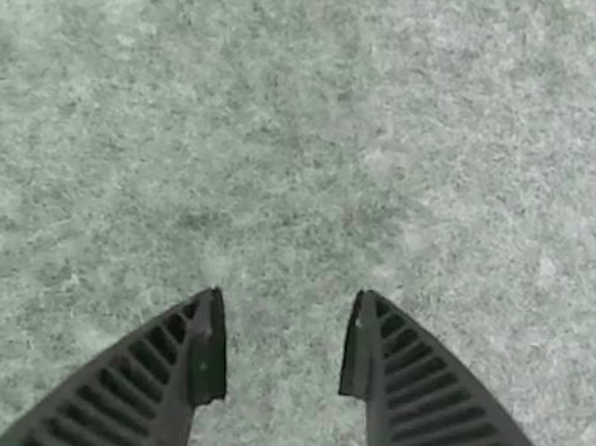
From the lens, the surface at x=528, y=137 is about 21.6 centimetres away.
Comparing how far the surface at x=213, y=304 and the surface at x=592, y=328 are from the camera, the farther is the surface at x=592, y=328.
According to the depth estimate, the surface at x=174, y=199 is 18.3 centimetres from the camera.
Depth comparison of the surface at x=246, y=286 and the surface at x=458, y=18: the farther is the surface at x=458, y=18.
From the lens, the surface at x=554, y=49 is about 22.5 centimetres away.
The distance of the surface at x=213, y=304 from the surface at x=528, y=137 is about 12.8 centimetres.
